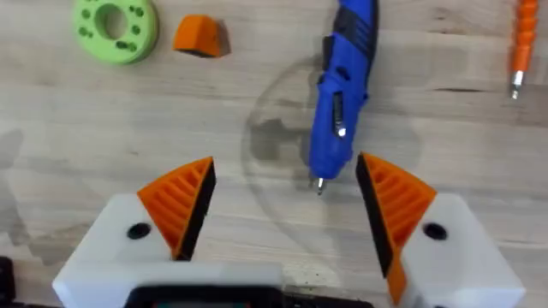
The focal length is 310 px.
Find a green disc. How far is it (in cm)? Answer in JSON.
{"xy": [121, 50], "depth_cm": 34.6}
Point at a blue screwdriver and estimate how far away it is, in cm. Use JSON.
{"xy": [351, 43], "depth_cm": 31.2}
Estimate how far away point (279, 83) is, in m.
0.36
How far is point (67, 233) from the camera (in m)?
0.42
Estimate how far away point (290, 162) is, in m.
0.38
